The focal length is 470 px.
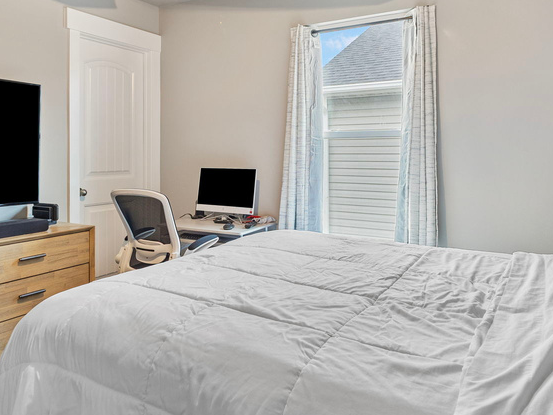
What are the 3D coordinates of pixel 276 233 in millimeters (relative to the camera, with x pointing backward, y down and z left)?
(-2511, 128, 9)

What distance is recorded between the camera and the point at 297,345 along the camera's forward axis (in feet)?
3.71

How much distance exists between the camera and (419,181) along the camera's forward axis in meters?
3.21

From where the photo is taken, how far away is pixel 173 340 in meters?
1.19

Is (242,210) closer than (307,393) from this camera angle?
No

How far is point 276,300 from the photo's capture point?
1.42 metres

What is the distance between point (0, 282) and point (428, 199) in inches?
103

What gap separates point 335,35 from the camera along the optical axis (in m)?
3.59

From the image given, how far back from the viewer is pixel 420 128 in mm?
3190

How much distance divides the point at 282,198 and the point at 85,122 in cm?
169

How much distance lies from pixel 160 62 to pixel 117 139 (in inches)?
35.6

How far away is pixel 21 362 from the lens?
1.39 metres

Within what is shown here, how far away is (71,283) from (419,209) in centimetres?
228

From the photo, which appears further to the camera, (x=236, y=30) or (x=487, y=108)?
(x=236, y=30)

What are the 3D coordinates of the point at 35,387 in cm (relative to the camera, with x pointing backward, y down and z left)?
(-132, 50, 67)

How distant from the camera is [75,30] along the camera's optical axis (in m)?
3.42

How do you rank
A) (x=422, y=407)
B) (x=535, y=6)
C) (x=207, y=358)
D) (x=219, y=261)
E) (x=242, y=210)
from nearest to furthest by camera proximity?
(x=422, y=407) < (x=207, y=358) < (x=219, y=261) < (x=535, y=6) < (x=242, y=210)

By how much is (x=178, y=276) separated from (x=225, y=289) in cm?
23

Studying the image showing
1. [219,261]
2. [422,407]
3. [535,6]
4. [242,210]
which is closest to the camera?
[422,407]

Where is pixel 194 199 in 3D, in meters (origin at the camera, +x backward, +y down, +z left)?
(-4.25, -0.08, 0.76)

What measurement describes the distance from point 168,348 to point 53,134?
2732 millimetres

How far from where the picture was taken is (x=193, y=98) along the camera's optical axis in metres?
4.16

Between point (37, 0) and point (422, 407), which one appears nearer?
point (422, 407)
